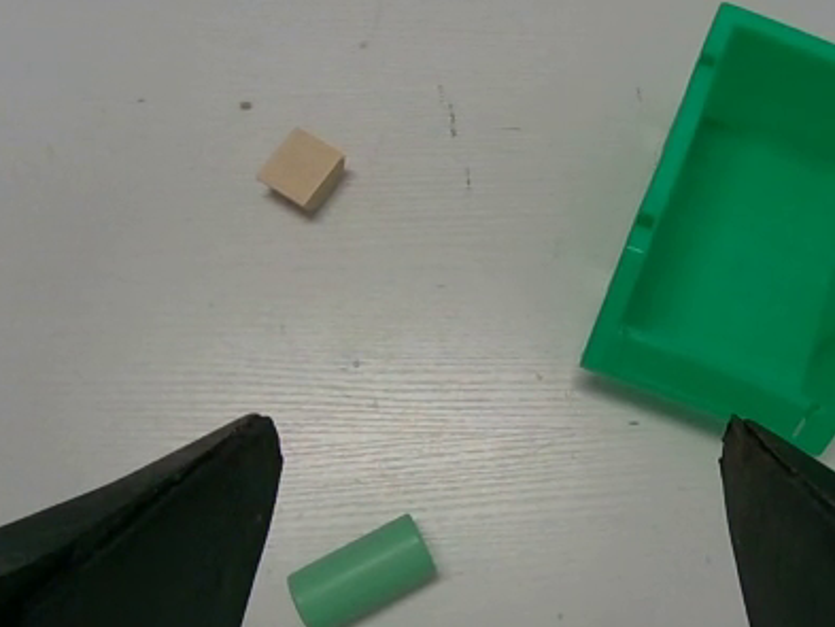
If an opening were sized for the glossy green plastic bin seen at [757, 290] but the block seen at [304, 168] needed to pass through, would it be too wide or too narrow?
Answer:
too wide
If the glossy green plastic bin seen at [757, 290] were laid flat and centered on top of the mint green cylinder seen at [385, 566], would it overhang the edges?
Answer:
yes
